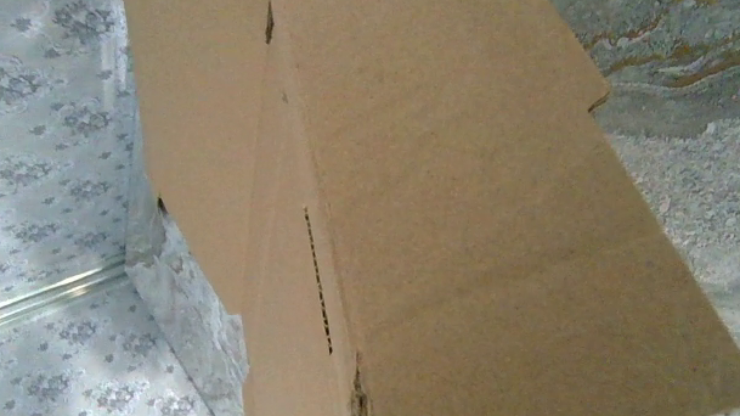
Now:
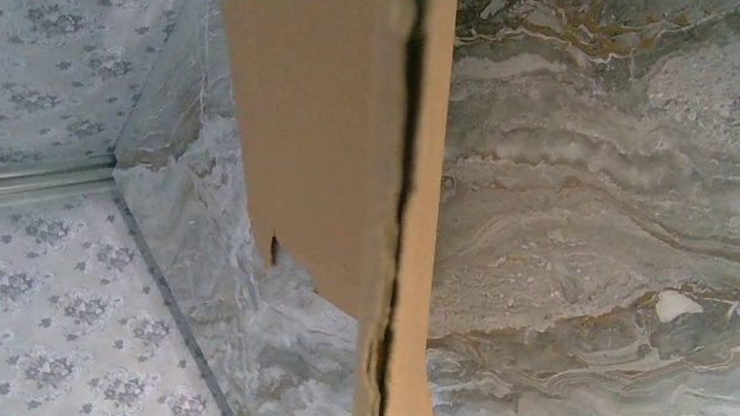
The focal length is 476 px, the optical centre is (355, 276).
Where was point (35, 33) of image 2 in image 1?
[13, 186]
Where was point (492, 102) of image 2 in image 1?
hidden
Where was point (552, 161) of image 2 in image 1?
hidden
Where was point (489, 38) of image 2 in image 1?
hidden
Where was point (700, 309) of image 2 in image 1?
hidden
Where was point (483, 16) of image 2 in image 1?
hidden
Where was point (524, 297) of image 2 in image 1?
hidden
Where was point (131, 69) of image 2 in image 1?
[110, 186]
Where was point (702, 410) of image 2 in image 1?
out of view
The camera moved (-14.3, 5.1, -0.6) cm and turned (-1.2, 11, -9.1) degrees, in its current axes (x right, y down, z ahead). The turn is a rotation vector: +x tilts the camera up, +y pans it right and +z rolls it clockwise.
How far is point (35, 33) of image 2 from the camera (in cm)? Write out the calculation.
Same point in image 1: (13, 186)
Lens distortion: small
Corrected for the turn = (13, 186) rotated by (1.2, -11, 9.1) degrees = (-128, 87)
Parallax in x = -128 − 35 = -163 px
Pixels from centre = -128 − 355 = -483 px
Depth = (focal length × move right − pixels from centre × move ahead) / parallax = (476 × (-14.3) − (-483) × (-0.6)) / (-163) = (-6806.8 − 289.8) / (-163) = -7096.6 / (-163) = 43.5 cm
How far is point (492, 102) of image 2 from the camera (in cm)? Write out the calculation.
Same point in image 1: hidden, so can't triangulate
Estimated depth ≈ 29.9 cm
